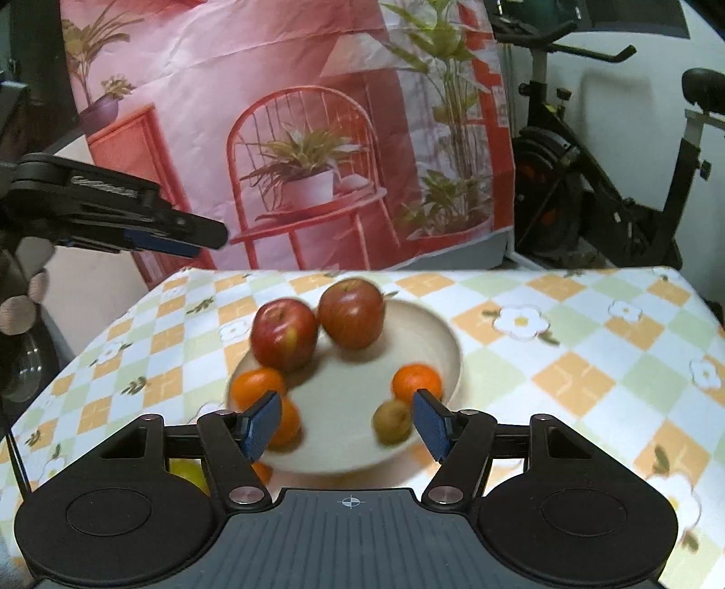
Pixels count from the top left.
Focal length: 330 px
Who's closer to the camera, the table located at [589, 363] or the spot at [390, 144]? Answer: I'd say the table located at [589, 363].
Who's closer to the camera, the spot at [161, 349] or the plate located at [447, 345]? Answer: I'd say the plate located at [447, 345].
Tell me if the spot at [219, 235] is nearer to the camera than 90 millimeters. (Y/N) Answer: N
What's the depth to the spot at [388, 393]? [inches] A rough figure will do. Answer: The spot at [388, 393] sits about 10 inches away.
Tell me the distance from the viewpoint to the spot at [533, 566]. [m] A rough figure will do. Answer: Roughly 0.03 meters.
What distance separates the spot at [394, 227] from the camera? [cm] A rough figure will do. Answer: The camera is 100 centimeters from the spot at [394, 227].
